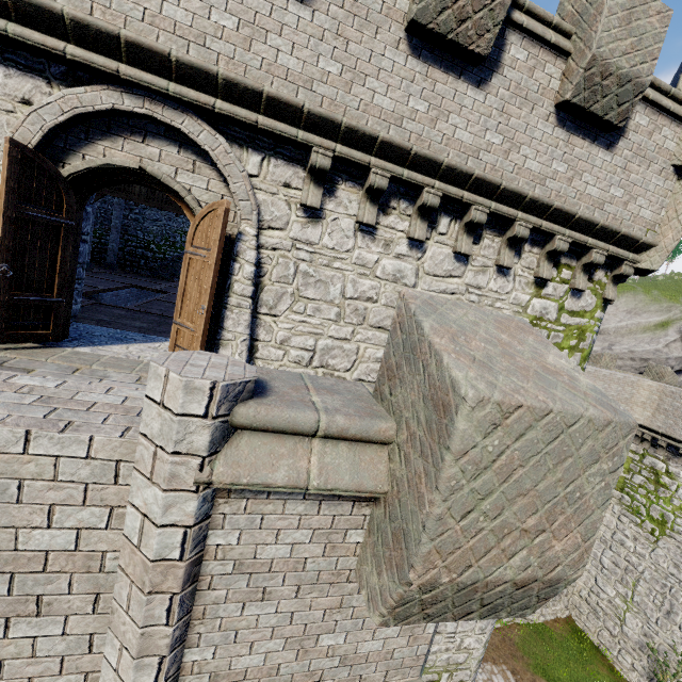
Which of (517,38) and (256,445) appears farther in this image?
(517,38)

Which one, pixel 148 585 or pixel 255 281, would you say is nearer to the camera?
pixel 148 585

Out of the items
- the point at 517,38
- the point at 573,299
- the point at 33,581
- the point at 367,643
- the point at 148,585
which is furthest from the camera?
the point at 573,299

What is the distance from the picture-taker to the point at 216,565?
2361mm

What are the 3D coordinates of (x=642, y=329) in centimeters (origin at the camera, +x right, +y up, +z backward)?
(4406, 164, -4991)

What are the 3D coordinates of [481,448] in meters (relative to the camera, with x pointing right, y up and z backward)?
(0.79, -0.60, -1.93)

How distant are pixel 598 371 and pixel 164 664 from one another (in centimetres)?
2235

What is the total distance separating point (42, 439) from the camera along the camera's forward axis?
2324 mm

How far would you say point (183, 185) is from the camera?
5.26 meters

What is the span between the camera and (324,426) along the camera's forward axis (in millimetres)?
2336

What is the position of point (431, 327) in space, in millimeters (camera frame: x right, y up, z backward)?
(632, 94, -2395)

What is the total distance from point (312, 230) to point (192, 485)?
4662mm

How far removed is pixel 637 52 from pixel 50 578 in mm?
10163

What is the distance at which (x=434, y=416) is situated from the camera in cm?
209

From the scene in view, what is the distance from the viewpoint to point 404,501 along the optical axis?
7.29 feet

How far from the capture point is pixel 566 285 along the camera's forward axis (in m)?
7.38

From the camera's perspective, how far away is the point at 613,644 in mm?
19516

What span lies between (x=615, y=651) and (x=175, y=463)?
29.3 metres

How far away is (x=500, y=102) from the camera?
5.80m

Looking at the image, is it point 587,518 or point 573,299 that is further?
point 573,299

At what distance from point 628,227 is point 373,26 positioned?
20.4ft

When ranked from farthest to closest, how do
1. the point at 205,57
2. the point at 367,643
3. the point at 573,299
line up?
1. the point at 573,299
2. the point at 205,57
3. the point at 367,643

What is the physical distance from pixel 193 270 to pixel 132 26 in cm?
311
